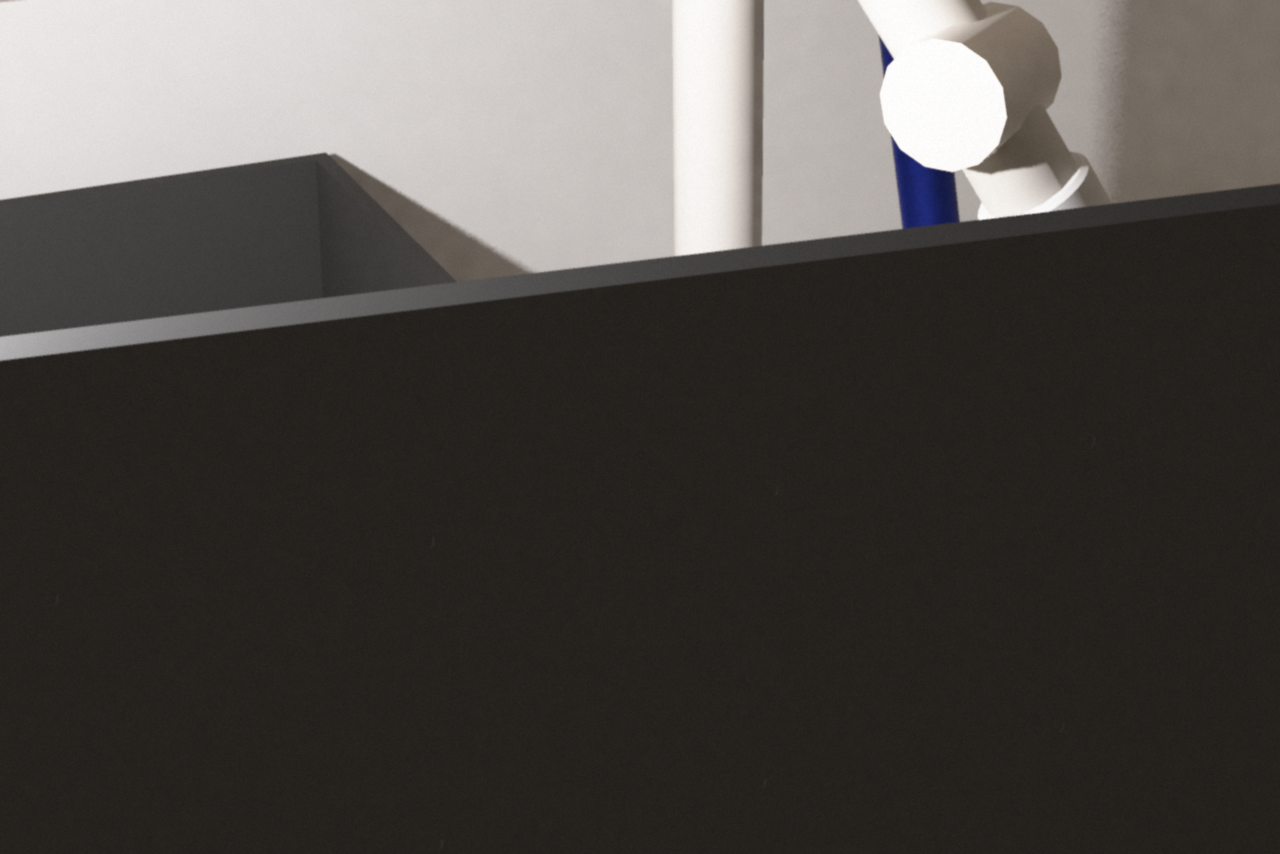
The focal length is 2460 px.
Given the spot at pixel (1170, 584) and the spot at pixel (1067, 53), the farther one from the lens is the spot at pixel (1067, 53).
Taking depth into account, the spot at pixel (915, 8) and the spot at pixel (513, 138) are 0.74 m apart.
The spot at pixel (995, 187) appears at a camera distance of 1.34 m.
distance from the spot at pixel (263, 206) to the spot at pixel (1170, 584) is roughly 1.03 m
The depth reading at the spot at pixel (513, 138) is 2.02 m.
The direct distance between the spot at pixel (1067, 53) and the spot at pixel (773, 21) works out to 0.29 m.
